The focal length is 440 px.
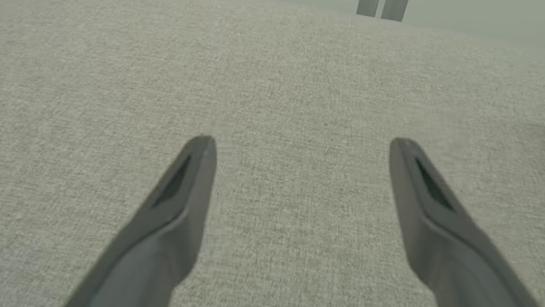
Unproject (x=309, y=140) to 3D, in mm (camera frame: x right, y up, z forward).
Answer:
(22, 9, 261)

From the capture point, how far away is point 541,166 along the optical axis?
263 mm

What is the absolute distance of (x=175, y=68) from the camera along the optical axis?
30.9cm

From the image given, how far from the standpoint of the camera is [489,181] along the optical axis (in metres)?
0.249

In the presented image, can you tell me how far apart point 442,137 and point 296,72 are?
0.369ft

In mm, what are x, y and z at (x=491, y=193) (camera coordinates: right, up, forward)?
(123, -22, 242)

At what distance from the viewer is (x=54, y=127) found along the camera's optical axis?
255 millimetres

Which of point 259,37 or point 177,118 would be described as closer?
point 177,118

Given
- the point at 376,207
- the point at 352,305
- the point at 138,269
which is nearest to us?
the point at 138,269

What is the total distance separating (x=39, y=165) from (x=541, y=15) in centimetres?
75.5

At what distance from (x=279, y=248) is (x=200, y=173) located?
4.82 inches

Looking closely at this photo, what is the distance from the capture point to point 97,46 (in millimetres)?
326

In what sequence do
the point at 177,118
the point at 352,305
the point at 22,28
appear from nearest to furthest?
the point at 352,305
the point at 177,118
the point at 22,28

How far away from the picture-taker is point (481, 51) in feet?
1.283

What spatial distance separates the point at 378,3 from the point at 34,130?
1.995 ft

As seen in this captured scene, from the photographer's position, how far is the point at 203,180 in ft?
0.305

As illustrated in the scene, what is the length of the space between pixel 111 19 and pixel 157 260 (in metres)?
0.339

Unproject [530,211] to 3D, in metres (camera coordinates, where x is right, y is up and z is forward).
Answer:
(0.141, -0.031, 0.234)

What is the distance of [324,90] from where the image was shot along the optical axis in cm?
30.3

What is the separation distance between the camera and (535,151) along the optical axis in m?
0.273

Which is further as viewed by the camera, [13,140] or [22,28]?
[22,28]

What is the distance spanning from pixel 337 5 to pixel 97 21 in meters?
0.460

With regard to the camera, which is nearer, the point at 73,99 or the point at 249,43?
the point at 73,99
